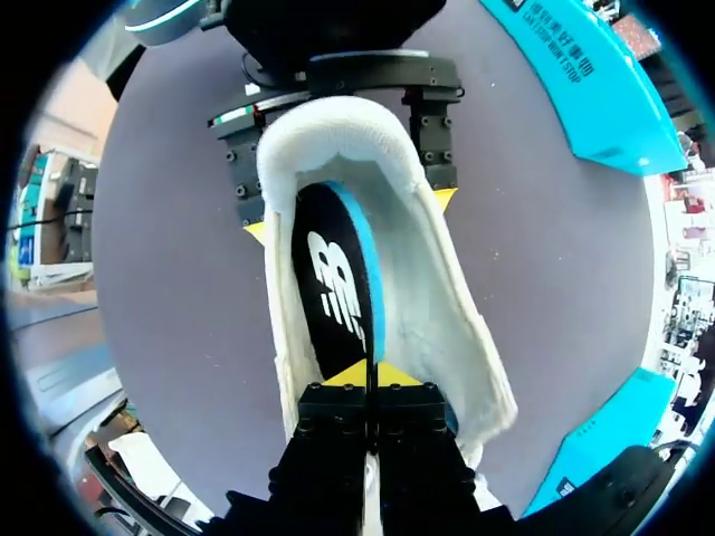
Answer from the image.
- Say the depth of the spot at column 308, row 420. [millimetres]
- I'd estimate 68 millimetres.
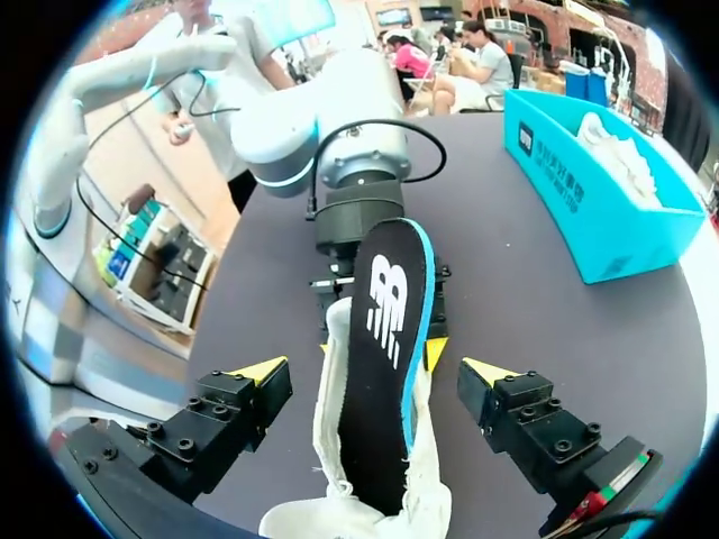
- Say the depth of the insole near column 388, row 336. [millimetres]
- I'd estimate 126 millimetres.
